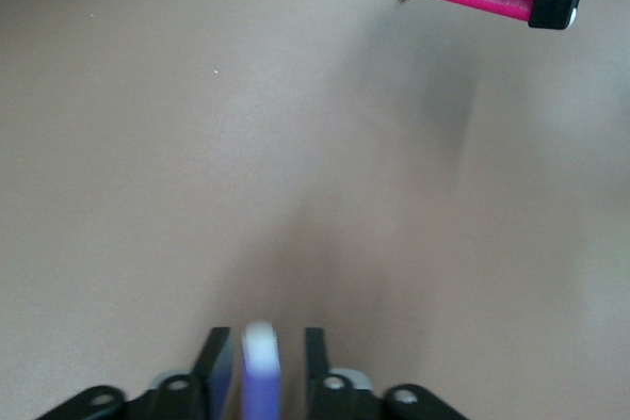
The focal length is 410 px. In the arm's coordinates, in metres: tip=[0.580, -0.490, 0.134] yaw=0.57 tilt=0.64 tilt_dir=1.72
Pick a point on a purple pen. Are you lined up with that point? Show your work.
Purple pen: pixel (259, 340)
Where the gripper would land if it went straight down: (220, 378)
Offset right in the picture ≈ -0.009 m (as if seen from straight overhead; perspective puts the point's pixel right of the landing spot)
Offset up in the picture ≈ 0.000 m
Picture right, in the arm's axes = (cos(yaw), sin(yaw)) = (cos(0.57), sin(0.57)) = (0.842, 0.540)
Picture up, in the arm's axes = (-sin(yaw), cos(yaw)) = (-0.540, 0.842)
Move = offset right · picture right + offset up · picture up = -0.009 · (0.842, 0.540) + 0.000 · (-0.540, 0.842) = (-0.008, -0.005) m
New position = tip + move = (0.580, -0.490) + (-0.008, -0.005) = (0.572, -0.495) m
Length of the move = √((-0.008)² + (-0.005)²) = 0.009 m
Lined up (within 0.02 m)? 0.009 < 0.02, so yes
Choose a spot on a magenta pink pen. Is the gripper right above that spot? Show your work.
Magenta pink pen: pixel (500, 1)
Where the gripper would land if it went straight down: (220, 378)
Offset right in the picture ≈ 0.182 m
Offset up in the picture ≈ 0.258 m
Picture right, in the arm's axes = (cos(yaw), sin(yaw)) = (cos(0.57), sin(0.57)) = (0.842, 0.540)
Picture up, in the arm's axes = (-sin(yaw), cos(yaw)) = (-0.540, 0.842)
Move = offset right · picture right + offset up · picture up = 0.182 · (0.842, 0.540) + 0.258 · (-0.540, 0.842) = (0.014, 0.316) m
New position = tip + move = (0.580, -0.490) + (0.014, 0.316) = (0.594, -0.174) m
Length of the move = √(0.014² + 0.316²) = 0.316 m
Lined up (within 0.02 m)? 0.316 ≥ 0.02, so no
